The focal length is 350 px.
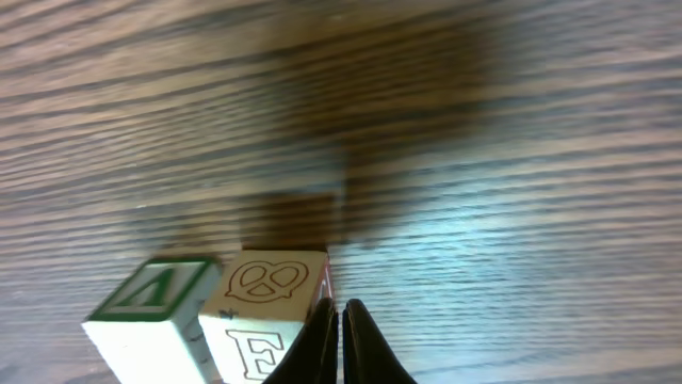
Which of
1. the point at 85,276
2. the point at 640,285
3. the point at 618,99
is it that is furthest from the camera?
the point at 85,276

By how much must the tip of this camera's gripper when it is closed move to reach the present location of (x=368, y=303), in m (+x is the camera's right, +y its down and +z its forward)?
(0.011, 0.004, 0.025)

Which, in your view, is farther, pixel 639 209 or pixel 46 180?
pixel 46 180

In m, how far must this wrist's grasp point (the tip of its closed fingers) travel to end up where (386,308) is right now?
0.030

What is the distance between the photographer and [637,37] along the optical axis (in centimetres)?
7.3

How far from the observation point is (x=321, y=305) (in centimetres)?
8.6

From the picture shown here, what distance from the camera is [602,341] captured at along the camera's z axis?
0.111 m

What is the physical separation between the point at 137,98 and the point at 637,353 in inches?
6.81

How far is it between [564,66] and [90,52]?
121mm

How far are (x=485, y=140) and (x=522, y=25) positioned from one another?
0.088 ft

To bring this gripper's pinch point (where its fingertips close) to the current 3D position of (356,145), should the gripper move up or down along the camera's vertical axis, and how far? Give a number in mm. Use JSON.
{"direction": "up", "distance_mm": 47}

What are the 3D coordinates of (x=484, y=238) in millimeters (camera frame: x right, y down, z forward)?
(43, 14, 101)

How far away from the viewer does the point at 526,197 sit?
9.3cm

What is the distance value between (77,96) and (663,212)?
165mm

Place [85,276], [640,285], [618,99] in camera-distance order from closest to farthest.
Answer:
1. [618,99]
2. [640,285]
3. [85,276]

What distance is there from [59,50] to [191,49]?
0.131 ft

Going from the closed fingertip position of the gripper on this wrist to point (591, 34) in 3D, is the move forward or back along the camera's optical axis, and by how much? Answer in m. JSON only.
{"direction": "back", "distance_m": 0.021}

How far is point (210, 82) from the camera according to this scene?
93mm

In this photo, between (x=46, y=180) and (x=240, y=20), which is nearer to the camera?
(x=240, y=20)

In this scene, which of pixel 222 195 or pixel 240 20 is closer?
pixel 240 20

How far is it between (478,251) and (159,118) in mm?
102

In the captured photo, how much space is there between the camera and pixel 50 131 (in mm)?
108

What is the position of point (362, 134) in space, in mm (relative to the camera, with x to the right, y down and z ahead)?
(7, -15, 93)

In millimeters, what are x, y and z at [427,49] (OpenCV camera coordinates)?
(21, -33, 81)

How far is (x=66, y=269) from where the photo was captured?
137 millimetres

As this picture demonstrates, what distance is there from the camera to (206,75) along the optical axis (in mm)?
92

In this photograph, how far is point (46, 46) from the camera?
0.095 m
